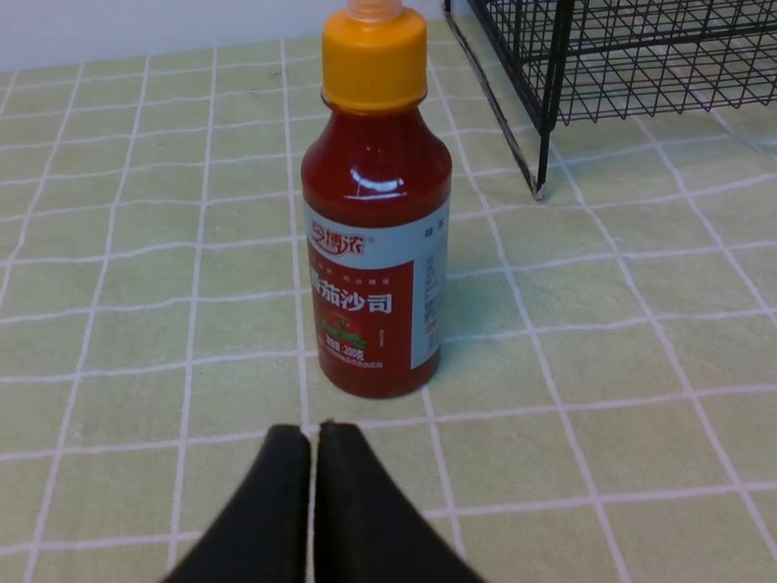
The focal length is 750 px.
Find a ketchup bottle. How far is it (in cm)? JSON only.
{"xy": [376, 167], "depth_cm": 23.2}
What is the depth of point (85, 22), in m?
0.533
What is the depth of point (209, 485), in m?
0.273
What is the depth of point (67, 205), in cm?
41.6
